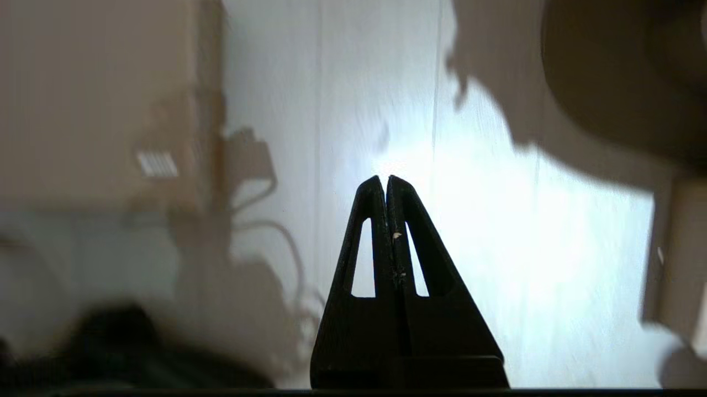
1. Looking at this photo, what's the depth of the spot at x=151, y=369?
The spot at x=151, y=369 has a depth from the camera of 0.432 m.
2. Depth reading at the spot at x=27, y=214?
From where the picture was taken, the spot at x=27, y=214 is about 0.596 m away.
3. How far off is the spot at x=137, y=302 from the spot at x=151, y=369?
A straight line from the spot at x=151, y=369 to the spot at x=137, y=302 would be 0.241 m long.
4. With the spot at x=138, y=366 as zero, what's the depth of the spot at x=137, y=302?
The spot at x=137, y=302 is farther from the camera than the spot at x=138, y=366 by 0.197 m.
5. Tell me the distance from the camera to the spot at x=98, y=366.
The spot at x=98, y=366 lies at roughly 0.428 m from the camera.
